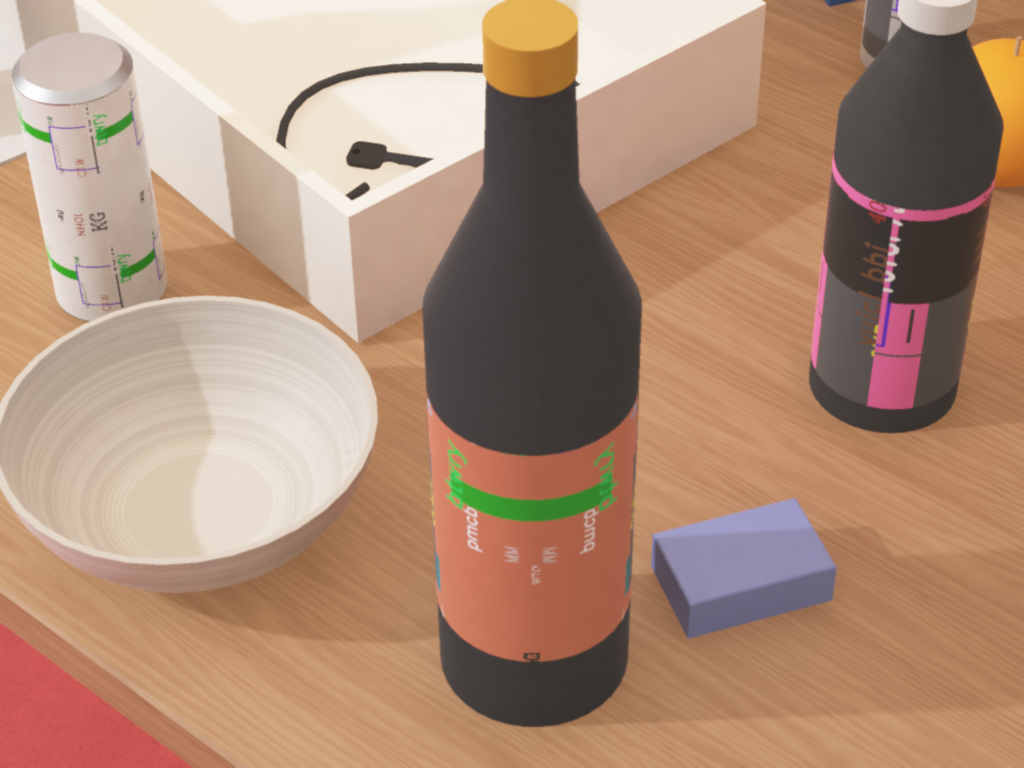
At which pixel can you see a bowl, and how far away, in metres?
(187, 441), 0.958 metres

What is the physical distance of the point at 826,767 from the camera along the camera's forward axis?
83.2 centimetres

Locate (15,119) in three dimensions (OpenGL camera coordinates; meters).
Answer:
(-0.262, 0.139, -1.141)

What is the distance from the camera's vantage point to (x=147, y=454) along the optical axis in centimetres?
95.3

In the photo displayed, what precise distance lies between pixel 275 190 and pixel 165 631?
0.746ft

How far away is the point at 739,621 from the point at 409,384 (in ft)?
0.663

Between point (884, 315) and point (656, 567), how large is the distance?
0.476 feet

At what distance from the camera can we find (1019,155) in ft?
3.451

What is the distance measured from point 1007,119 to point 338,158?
33.4 cm

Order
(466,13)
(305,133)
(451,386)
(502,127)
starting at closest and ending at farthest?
(502,127), (451,386), (305,133), (466,13)

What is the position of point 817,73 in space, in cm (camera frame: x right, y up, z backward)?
(16.5, 16.7, -116.7)

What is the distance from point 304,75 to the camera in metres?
1.162

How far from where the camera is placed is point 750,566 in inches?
34.59

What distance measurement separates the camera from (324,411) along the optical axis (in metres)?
0.943

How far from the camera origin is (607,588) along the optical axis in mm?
809

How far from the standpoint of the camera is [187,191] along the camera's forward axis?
1085mm

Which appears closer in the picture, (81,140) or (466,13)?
(81,140)

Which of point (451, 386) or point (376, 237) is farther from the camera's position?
point (376, 237)
